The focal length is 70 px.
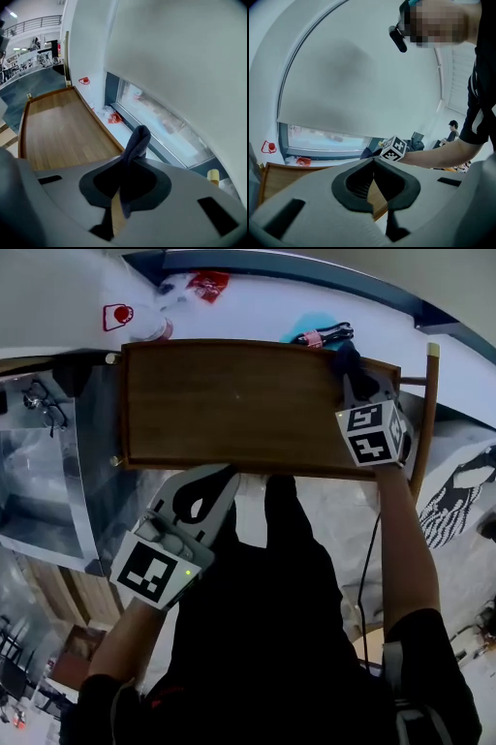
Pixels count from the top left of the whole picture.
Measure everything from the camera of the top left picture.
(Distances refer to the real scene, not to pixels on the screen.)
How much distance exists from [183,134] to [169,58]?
0.648 metres

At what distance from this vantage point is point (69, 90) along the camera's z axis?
341mm

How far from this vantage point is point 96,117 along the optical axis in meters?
0.260

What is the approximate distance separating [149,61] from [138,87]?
112 millimetres

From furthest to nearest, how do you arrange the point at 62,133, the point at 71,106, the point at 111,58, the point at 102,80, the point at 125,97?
the point at 125,97
the point at 102,80
the point at 111,58
the point at 71,106
the point at 62,133

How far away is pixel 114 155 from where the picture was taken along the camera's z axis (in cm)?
19.8

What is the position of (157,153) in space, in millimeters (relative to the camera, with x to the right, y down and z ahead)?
(245, 222, 476)

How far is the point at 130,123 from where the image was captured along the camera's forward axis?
58.6 cm

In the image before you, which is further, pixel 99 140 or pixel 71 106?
pixel 71 106

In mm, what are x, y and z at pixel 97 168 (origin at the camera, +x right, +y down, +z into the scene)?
(-28, 48, 69)

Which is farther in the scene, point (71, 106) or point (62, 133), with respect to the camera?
point (71, 106)

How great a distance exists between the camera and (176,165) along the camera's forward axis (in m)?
0.411

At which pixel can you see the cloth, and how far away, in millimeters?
(136, 140), 97 millimeters

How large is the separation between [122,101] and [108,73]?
339mm

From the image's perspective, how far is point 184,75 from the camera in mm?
145

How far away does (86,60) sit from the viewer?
32.3cm

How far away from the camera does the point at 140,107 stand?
787 mm

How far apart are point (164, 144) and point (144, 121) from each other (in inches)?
10.27
